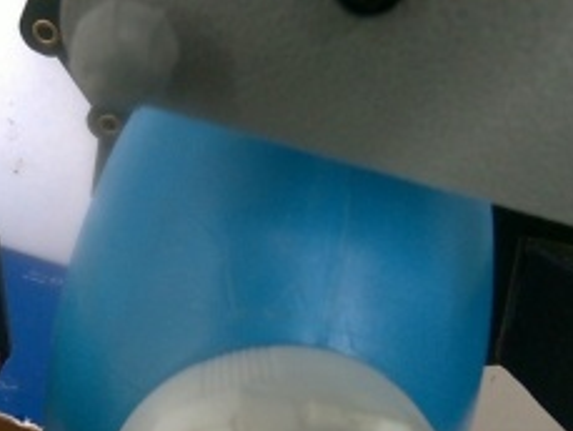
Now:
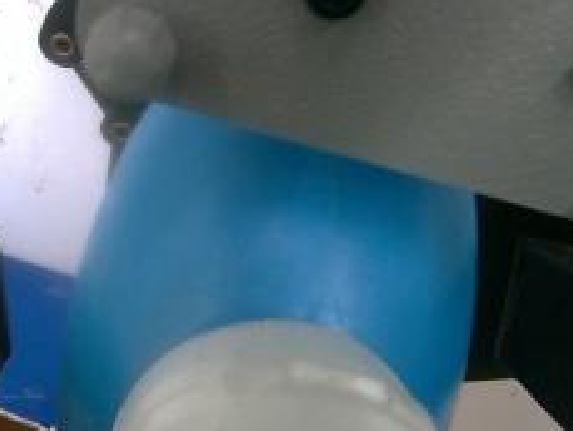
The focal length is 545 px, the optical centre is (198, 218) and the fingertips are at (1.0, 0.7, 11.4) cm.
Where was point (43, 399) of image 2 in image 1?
[18, 390]
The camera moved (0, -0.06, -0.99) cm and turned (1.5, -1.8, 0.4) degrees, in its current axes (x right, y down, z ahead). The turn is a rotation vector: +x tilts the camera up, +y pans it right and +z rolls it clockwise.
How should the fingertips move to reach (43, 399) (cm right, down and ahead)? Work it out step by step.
In image 1: (18, 390)
Lens distortion: small
With the camera's turn undone = (18, 390) rotated by (-1.5, 1.8, -0.4) degrees = (37, 405)
Disparity in x = 37 - 43 = -6 px, too small to triangulate
Estimated depth ~ 23.7 cm
Right of the camera = (x - centre x) * depth / focal length = (43 - 198) * 23.7 / 545 = -6.7 cm
Down from the camera = (y - centre y) * depth / focal length = (399 - 218) * 23.7 / 545 = 7.9 cm
From the fingertips = (right, down, depth) - fingertips = (-6.7, 7.9, 23.7) - (1.0, 0.7, 11.4) = (-7.7, 7.2, 12.3) cm
Would closing now pinch that exact spot? no
